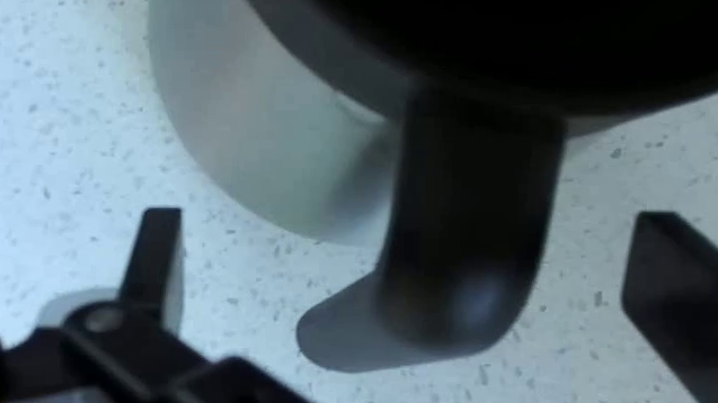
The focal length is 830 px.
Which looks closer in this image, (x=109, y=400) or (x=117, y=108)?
(x=109, y=400)

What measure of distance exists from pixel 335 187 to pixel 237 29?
60 mm

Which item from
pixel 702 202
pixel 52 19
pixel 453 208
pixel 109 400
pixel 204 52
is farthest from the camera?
pixel 702 202

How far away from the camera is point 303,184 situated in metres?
0.232

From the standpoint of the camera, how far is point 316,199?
24.1cm

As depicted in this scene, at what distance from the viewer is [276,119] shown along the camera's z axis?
0.203 metres

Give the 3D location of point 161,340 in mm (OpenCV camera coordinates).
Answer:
(-26, 18, 108)

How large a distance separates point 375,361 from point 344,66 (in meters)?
0.072

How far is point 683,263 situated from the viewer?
14.9cm

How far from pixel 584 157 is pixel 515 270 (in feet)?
0.648

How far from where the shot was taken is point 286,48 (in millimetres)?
158

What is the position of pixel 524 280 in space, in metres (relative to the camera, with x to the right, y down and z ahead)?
(0.028, 0.013, 0.149)

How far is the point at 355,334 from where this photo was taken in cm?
18.1

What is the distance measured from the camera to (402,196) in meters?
0.149

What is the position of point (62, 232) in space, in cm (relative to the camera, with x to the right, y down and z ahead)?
(-10.5, 1.1, 28.4)

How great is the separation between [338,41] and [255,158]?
0.098 metres

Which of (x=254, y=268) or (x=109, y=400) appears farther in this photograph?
(x=254, y=268)

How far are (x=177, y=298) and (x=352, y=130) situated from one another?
62mm

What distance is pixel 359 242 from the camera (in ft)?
0.965

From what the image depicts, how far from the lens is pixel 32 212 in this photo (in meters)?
0.282

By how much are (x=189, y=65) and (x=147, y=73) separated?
0.073 m

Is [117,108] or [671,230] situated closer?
[671,230]

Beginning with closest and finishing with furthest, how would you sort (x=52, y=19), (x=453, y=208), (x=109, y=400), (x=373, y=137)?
(x=109, y=400), (x=453, y=208), (x=373, y=137), (x=52, y=19)
